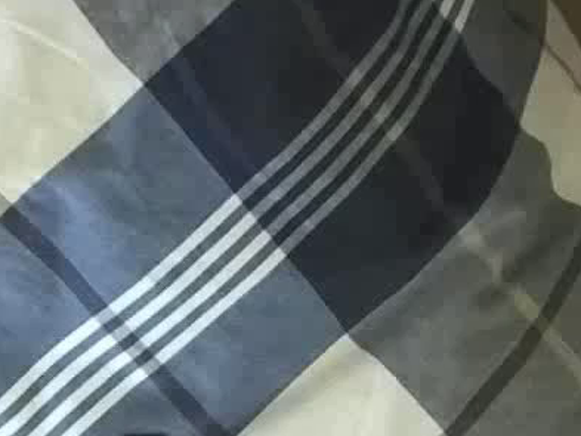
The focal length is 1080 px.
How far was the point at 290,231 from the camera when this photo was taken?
48.6 centimetres

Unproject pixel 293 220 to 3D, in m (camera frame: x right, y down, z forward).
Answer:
(0.001, 0.002, 0.485)

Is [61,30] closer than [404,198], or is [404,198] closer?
[61,30]

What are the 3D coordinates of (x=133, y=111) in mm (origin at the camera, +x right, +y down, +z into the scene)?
(-66, -44, 457)

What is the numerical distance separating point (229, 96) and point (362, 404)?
157mm

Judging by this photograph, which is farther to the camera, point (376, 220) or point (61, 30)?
point (376, 220)

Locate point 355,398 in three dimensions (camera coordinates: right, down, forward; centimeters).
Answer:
(3.1, 8.6, 50.8)

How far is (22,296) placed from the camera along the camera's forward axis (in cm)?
46.6

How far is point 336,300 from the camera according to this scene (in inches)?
19.64

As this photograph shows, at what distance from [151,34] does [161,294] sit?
11.1 centimetres

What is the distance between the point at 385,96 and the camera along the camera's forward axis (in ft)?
1.625

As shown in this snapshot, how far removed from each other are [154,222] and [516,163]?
181 millimetres

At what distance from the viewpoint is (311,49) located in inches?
18.79

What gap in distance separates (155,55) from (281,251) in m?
0.102

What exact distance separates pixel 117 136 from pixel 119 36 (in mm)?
41

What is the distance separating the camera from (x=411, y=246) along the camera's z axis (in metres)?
0.506

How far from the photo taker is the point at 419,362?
1.688 feet

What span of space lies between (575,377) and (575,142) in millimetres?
120

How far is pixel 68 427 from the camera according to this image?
482 mm

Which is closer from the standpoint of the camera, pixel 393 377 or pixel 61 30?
pixel 61 30

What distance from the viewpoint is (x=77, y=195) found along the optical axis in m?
0.459
